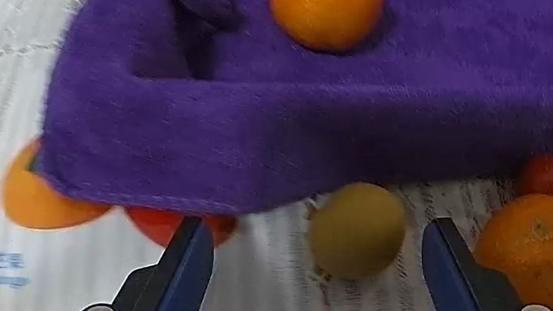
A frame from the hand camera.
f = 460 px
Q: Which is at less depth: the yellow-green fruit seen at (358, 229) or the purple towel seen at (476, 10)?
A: yellow-green fruit
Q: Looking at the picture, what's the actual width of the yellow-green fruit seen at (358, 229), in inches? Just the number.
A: 1.1
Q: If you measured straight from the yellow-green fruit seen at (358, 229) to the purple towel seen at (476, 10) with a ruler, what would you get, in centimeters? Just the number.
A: 15.1
